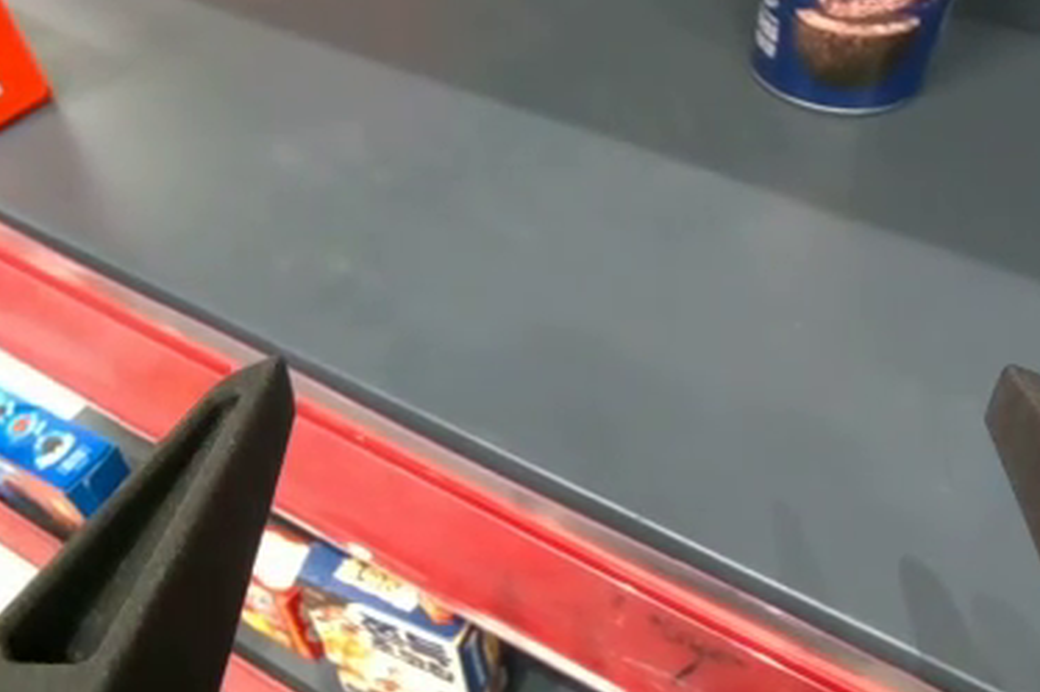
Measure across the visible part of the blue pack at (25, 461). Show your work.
Physical span ~ 5.0 cm
Endpoints: (11, 489), (51, 416)
Span in the image = sqrt((51 - 11)**2 + (489 - 416)**2) = 83 px
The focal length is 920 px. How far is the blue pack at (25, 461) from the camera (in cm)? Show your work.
Depth = focal length * physical span / span in the image = 920 * 5.0 / 83 = 55.4 cm
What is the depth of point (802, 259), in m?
0.282
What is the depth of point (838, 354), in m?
0.259
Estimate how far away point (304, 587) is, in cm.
48.6
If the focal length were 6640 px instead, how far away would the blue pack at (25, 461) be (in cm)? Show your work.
Depth = focal length * physical span / span in the image = 6640 * 5.0 / 83 = 400.0 cm
